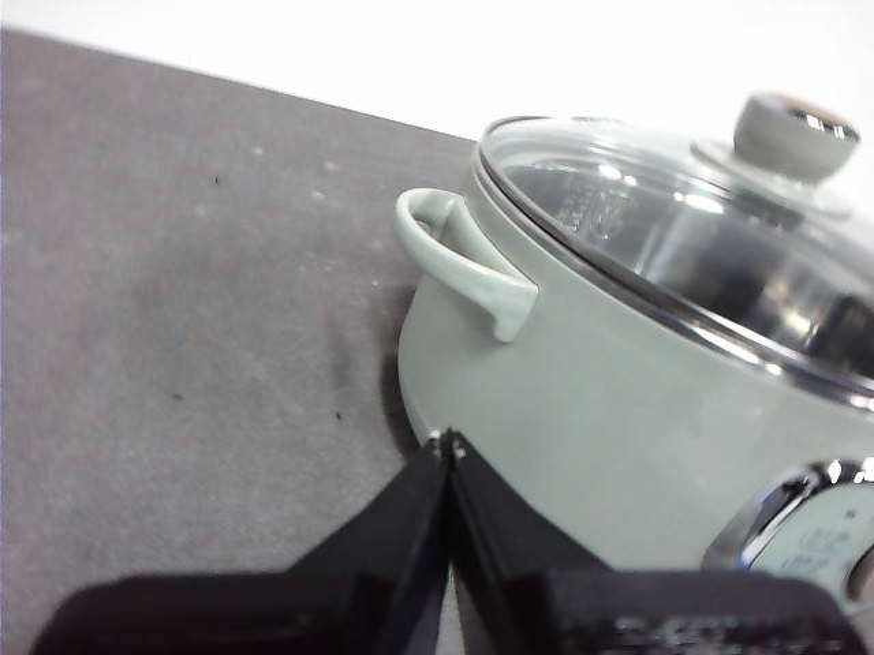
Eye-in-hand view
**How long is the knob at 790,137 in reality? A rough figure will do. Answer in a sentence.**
Taking its longest dimension, the knob at 790,137 measures about 45mm.

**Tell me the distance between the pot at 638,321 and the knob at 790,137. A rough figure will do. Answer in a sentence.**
The pot at 638,321 and the knob at 790,137 are 115mm apart.

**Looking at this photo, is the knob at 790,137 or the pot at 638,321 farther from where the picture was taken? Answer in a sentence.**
From the camera's viewpoint, the farther of the knob at 790,137 and the pot at 638,321 is the knob.

